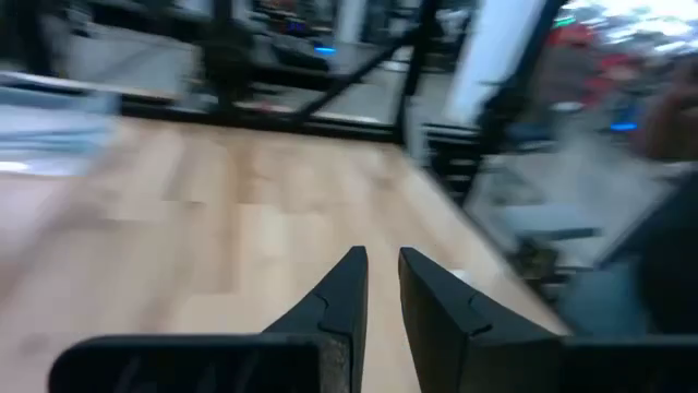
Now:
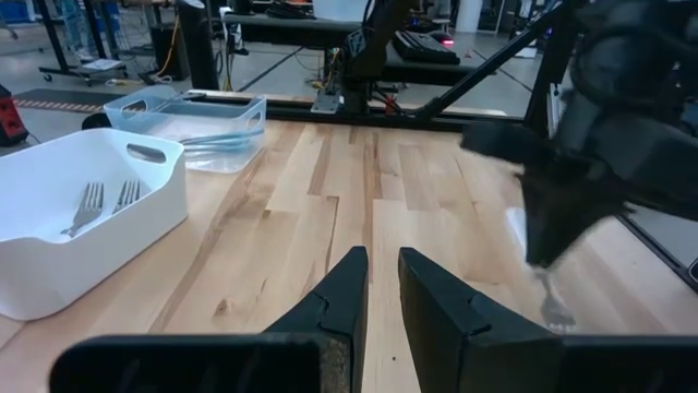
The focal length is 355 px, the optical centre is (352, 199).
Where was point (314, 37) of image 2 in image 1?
[181, 29]
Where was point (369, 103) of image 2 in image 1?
[238, 103]
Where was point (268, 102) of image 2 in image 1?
[121, 95]
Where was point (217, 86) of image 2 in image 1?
[53, 72]
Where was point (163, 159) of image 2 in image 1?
out of view
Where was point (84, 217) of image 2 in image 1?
out of view
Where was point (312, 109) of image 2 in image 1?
[173, 107]
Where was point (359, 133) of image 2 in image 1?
[227, 135]
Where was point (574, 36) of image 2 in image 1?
[424, 55]
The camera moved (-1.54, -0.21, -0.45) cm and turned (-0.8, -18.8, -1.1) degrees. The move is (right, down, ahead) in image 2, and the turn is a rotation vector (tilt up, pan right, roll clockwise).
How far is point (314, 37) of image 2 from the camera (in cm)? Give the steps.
Match in image 1: (181, 29)
Lens distortion: small
Without the rotation = (181, 29) rotated by (0.8, 18.8, 1.1) degrees = (311, 37)
Disparity in x = 311 - 314 = -3 px, too small to triangulate
Estimated depth: about 98.7 cm
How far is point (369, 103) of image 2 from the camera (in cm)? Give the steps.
Match in image 1: (238, 103)
Lens distortion: small
Without the rotation = (238, 103) rotated by (0.8, 18.8, 1.1) degrees = (360, 101)
Disparity in x = 360 - 369 = -9 px, too small to triangulate
Estimated depth: about 72.4 cm
